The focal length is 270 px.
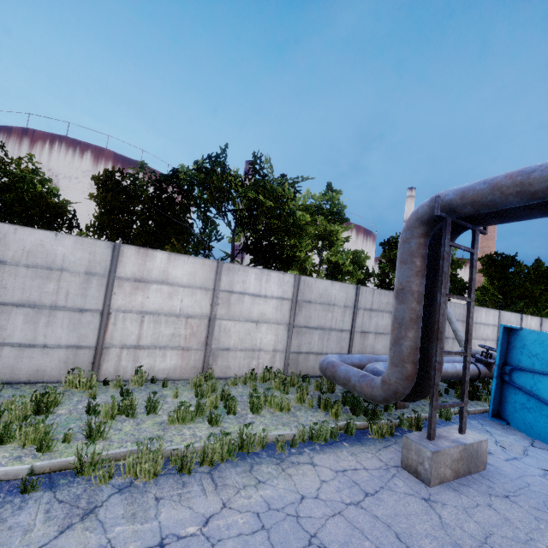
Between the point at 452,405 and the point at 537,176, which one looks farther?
the point at 452,405

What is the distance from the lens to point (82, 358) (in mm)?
7109

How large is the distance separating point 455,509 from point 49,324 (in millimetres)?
9049

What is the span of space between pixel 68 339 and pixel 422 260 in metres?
8.66

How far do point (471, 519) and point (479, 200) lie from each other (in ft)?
16.2

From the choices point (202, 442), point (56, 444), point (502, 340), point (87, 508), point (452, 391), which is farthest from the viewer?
point (452, 391)

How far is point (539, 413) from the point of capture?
7117 mm

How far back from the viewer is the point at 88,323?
7.18 metres

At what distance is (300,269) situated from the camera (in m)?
17.5

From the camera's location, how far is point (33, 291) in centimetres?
668

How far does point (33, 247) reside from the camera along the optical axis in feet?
22.0

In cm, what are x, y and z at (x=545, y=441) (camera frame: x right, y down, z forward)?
(685, 422, 690)

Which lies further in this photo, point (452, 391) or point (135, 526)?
point (452, 391)

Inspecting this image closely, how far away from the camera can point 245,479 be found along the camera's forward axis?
4207mm

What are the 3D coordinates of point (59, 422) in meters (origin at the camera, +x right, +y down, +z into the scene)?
(-4.01, 2.78, 5.13)

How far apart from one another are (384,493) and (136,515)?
3584 millimetres

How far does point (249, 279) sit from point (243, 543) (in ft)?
22.3

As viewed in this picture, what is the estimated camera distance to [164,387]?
7477mm

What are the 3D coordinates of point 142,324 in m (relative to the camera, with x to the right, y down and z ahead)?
(-3.72, 1.42, 7.76)

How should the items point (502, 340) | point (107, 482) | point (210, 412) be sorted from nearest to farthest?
point (107, 482) → point (210, 412) → point (502, 340)

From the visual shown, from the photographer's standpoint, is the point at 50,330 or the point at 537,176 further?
the point at 50,330

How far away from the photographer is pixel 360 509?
154 inches

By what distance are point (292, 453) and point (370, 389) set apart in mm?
2209
